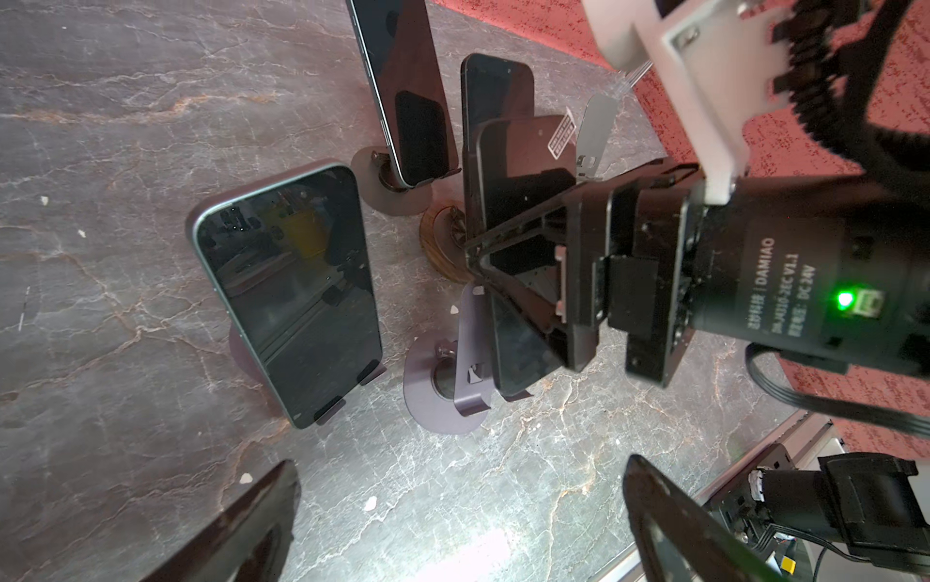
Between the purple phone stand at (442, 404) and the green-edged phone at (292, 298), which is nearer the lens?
That would be the green-edged phone.
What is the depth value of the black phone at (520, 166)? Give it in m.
Maybe 0.170m.
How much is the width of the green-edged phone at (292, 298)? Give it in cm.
Maybe 7.1cm.
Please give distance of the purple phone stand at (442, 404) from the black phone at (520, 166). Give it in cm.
~18.7cm
